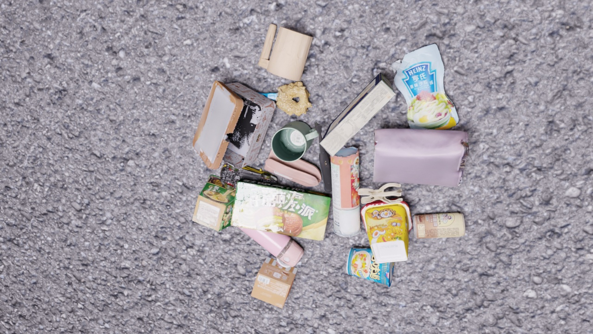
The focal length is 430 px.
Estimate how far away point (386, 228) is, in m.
0.954
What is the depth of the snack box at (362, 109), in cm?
93.5
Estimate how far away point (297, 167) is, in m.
1.033
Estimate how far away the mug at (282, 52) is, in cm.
99.3
